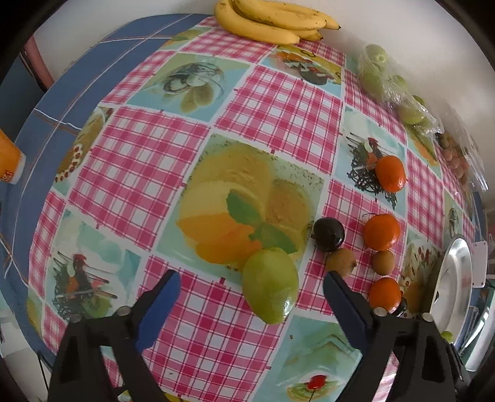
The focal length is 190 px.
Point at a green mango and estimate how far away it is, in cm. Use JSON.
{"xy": [270, 285], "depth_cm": 11.1}
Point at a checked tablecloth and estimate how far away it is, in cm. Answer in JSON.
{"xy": [130, 161], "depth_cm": 14.5}
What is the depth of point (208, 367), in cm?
11.9
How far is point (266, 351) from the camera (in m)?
0.130
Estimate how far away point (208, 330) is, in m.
0.128
